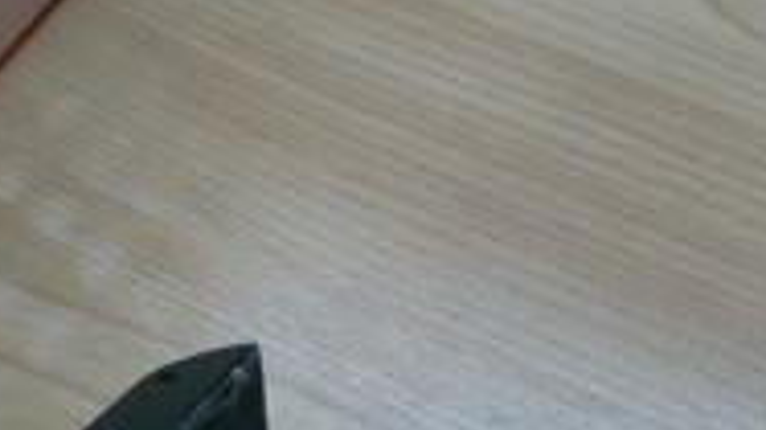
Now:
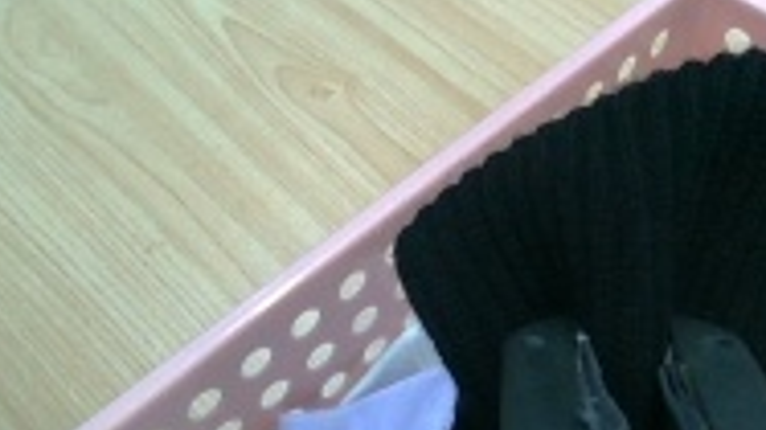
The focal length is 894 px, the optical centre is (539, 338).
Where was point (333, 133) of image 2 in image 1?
out of view
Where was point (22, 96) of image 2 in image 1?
out of view
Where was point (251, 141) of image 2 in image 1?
out of view
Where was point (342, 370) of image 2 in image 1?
out of view
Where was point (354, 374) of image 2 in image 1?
out of view
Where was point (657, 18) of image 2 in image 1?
out of view
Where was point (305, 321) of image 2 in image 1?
out of view
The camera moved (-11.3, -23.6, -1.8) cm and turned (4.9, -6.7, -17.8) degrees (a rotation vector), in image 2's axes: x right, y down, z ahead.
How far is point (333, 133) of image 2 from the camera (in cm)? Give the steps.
Same point in image 1: out of view, so can't triangulate
Depth ≈ 33.6 cm
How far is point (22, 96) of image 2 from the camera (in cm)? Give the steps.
Same point in image 1: out of view, so can't triangulate
Depth ≈ 34.6 cm
